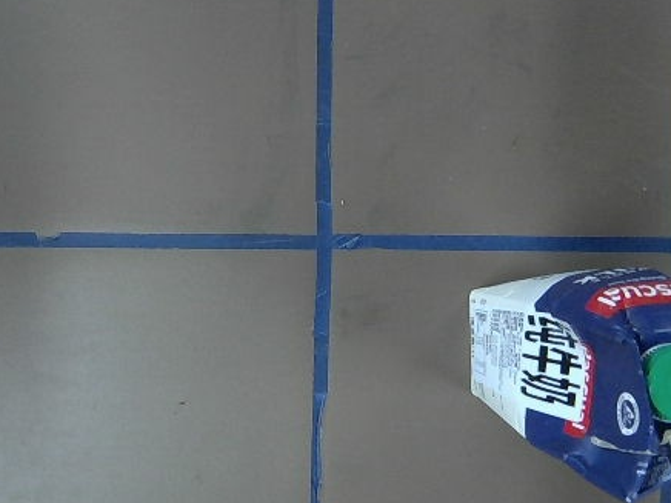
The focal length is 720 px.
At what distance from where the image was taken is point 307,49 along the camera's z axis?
1.540 ft

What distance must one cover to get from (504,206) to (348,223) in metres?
0.103

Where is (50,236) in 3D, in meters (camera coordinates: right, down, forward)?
(-0.189, -0.010, 0.465)

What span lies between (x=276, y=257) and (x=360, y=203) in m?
0.066

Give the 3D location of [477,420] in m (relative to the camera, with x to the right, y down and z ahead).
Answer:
(0.096, 0.114, 0.484)

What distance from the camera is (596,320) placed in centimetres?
31.8

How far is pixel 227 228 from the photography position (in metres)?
0.471

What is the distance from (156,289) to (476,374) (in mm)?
217

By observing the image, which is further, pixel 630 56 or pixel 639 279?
pixel 630 56

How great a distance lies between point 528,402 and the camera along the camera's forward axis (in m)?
0.375

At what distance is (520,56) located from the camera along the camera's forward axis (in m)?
0.477

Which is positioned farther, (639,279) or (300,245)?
(300,245)

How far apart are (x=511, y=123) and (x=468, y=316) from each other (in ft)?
0.423

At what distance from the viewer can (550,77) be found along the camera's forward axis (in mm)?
479

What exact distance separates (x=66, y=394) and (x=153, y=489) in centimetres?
8.7

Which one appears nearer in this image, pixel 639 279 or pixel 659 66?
pixel 639 279

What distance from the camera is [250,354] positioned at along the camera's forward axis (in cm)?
47.4

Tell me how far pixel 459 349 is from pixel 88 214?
262 millimetres

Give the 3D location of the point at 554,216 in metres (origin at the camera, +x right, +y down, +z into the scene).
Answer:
(0.144, -0.023, 0.482)

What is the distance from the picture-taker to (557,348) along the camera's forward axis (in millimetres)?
358

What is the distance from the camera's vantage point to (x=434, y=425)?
0.483m
